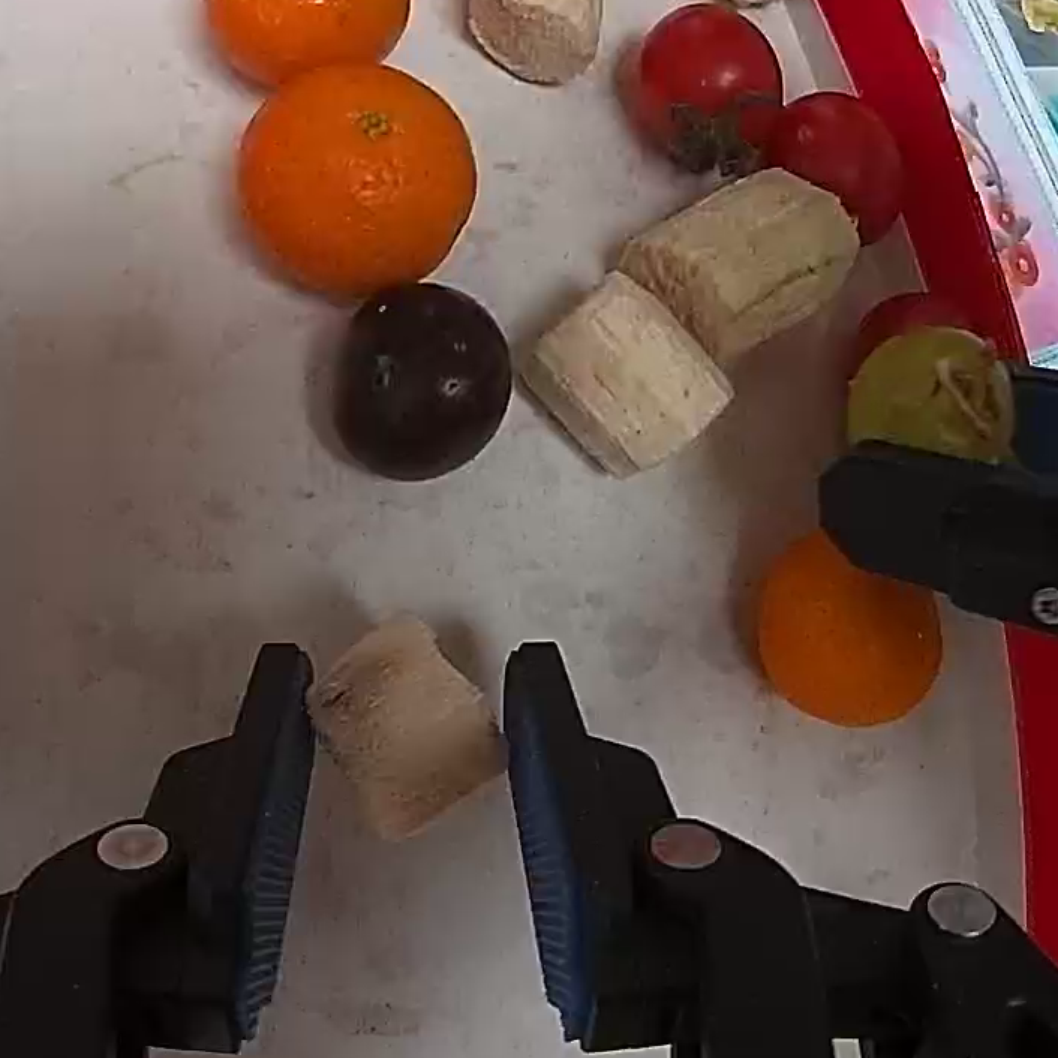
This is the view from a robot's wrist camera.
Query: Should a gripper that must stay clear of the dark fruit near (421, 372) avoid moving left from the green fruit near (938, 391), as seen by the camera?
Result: yes
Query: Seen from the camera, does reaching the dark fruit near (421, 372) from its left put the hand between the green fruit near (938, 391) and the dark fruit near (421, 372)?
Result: no
